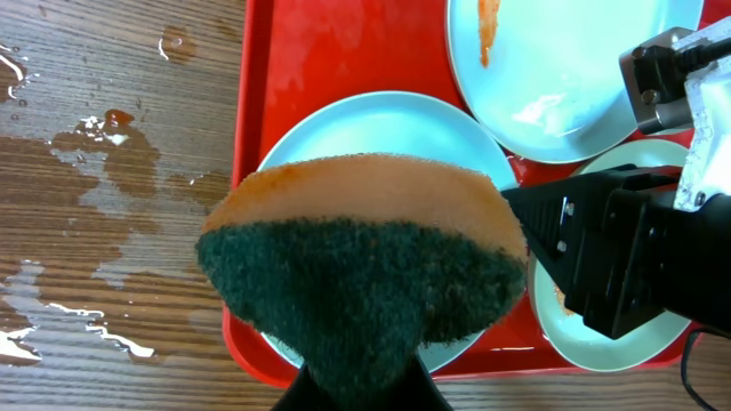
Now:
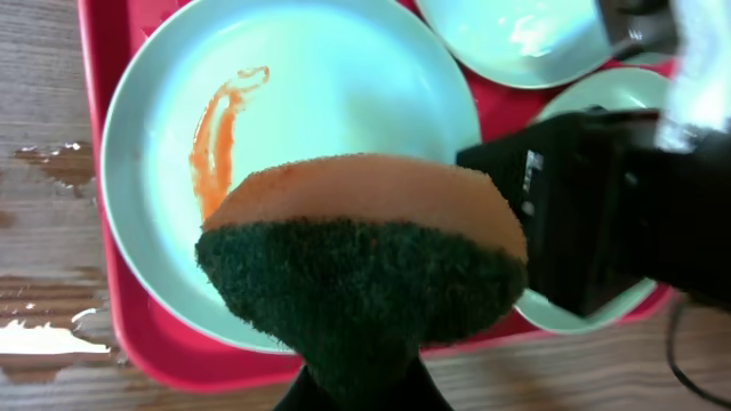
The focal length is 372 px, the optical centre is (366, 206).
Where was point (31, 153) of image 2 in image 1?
[180, 178]
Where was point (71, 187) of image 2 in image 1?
[203, 206]
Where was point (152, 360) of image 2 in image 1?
[245, 354]
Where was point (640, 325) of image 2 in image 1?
[663, 374]
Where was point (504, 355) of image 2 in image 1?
[535, 387]
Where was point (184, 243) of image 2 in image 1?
hidden
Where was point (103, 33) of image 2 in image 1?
[248, 93]
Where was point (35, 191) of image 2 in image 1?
[178, 207]
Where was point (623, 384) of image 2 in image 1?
out of view
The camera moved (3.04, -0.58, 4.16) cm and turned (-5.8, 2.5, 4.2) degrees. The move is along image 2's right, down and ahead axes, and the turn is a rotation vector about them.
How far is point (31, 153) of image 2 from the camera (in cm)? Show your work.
Match in image 1: (180, 178)
Lens distortion: small
With the camera's turn undone = (180, 178) rotated by (5.8, -2.5, -4.2) degrees = (154, 154)
Disparity in x = 154 - 31 = 123 px
Pixels from centre = 154 - 366 = -212 px
Depth = (focal length * move right - pixels from centre * move ahead) / disparity = (372 * 3.04 - (-212) * 4.16) / 123 = (1130.88 - (-881.92)) / 123 = 2012.8 / 123 = 16.4 cm
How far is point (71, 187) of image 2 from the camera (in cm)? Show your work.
Match in image 1: (203, 206)
Lens distortion: small
With the camera's turn undone = (203, 206) rotated by (5.8, -2.5, -4.2) degrees = (182, 181)
Disparity in x = 182 - 71 = 111 px
Pixels from centre = 182 - 366 = -184 px
Depth = (focal length * move right - pixels from centre * move ahead) / disparity = (372 * 3.04 - (-184) * 4.16) / 111 = (1130.88 - (-765.44)) / 111 = 1896.32 / 111 = 17.1 cm
